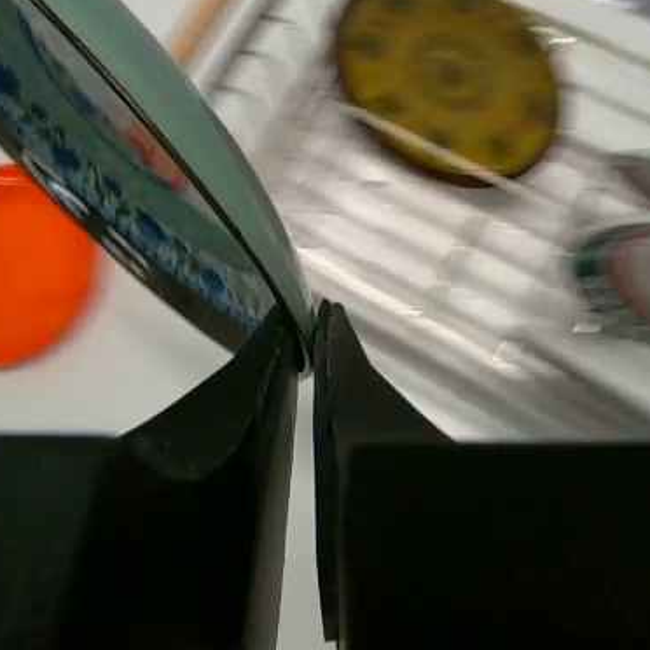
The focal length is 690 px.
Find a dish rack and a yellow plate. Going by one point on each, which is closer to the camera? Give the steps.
Dish rack: pixel (446, 275), depth ≈ 45.9 cm
Yellow plate: pixel (437, 56), depth ≈ 39.9 cm
Depths: 39.9 < 45.9
Closer to the camera: yellow plate
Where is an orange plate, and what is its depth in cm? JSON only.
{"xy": [2, 268], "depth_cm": 50.3}
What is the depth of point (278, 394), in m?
0.10
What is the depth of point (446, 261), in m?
0.46
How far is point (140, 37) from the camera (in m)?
0.10
